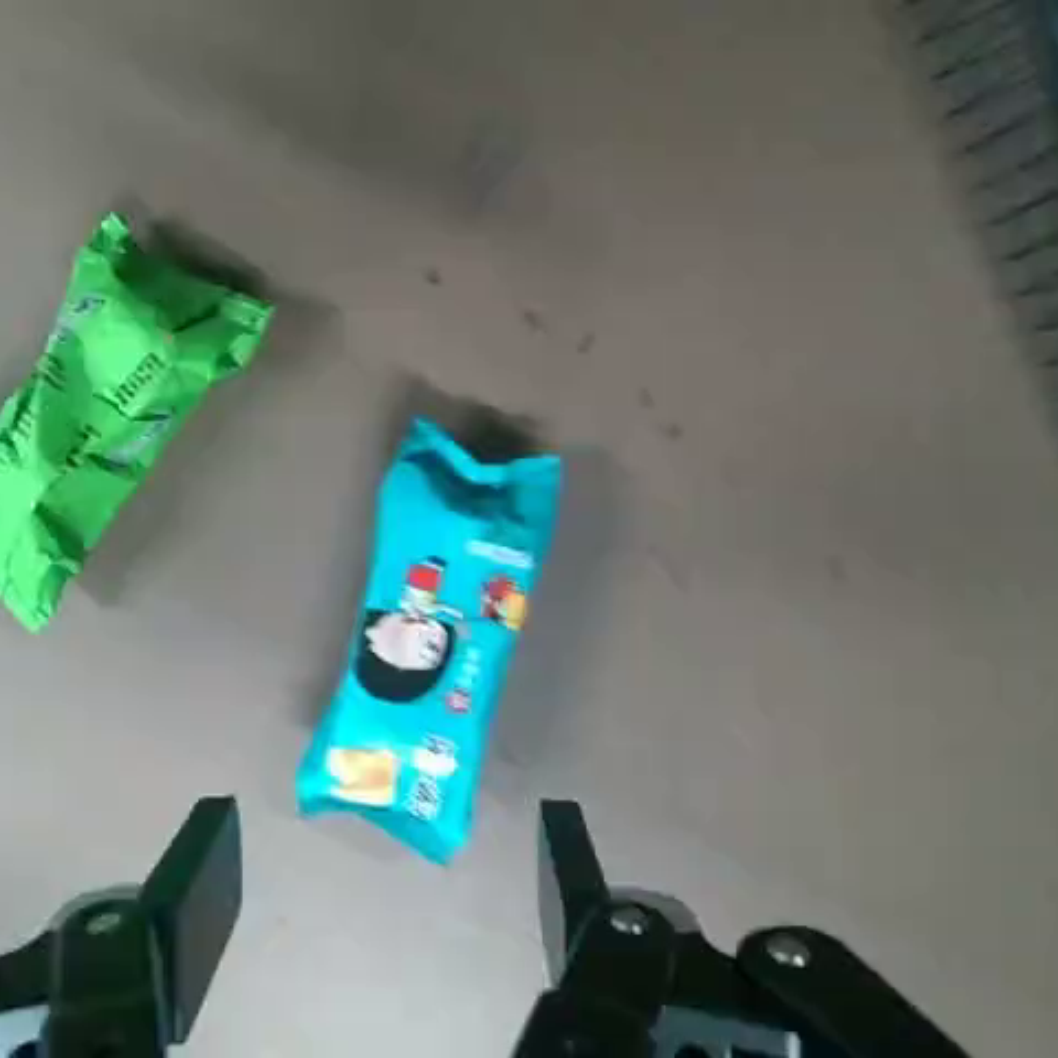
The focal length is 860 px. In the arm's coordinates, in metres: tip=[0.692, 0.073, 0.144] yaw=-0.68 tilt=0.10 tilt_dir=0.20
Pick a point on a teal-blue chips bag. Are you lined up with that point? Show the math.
Teal-blue chips bag: at (426, 642)
Spot straight below the gripper: (391, 702)
Gap right in the picture ≈ 0.011 m
Gap up in the picture ≈ 0.018 m
Picture right, in the arm's axes = (cos(yaw), sin(yaw)) = (cos(-0.68), sin(-0.68)) = (0.778, -0.629)
Picture up, in the arm's axes = (-sin(yaw), cos(yaw)) = (0.629, 0.778)
Move = gap right × picture right + gap up × picture up = 0.011 × (0.778, -0.629) + 0.018 × (0.629, 0.778) = (0.020, 0.007) m
New position = tip + move = (0.692, 0.073) + (0.020, 0.007) = (0.712, 0.080) m
Distance to move = √(0.020² + 0.007²) = 0.021 m
Lined up (within 0.02 m)? 0.021 ≥ 0.02, so no
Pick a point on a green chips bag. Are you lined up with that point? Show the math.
Green chips bag: at (76, 474)
Spot straight below the gripper: (391, 702)
Gap right in the picture ≈ -0.090 m
Gap up in the picture ≈ 0.069 m
Picture right, in the arm's axes = (cos(yaw), sin(yaw)) = (cos(-0.68), sin(-0.68)) = (0.778, -0.629)
Picture up, in the arm's axes = (-sin(yaw), cos(yaw)) = (0.629, 0.778)
Move = gap right × picture right + gap up × picture up = -0.090 × (0.778, -0.629) + 0.069 × (0.629, 0.778) = (-0.027, 0.110) m
New position = tip + move = (0.692, 0.073) + (-0.027, 0.110) = (0.665, 0.183) m
Distance to move = √((-0.027)² + 0.110²) = 0.113 m
Lined up (within 0.02 m)? 0.113 ≥ 0.02, so no
